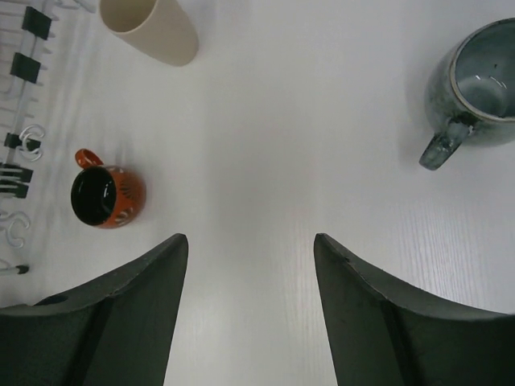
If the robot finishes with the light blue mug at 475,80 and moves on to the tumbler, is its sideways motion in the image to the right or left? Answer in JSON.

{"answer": "left"}

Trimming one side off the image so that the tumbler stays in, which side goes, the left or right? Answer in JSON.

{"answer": "right"}

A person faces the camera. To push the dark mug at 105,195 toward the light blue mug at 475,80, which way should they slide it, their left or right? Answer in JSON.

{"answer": "left"}

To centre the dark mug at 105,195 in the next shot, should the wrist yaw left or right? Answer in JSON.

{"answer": "left"}

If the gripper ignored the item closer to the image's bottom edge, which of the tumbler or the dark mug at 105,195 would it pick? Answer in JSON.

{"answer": "the tumbler"}

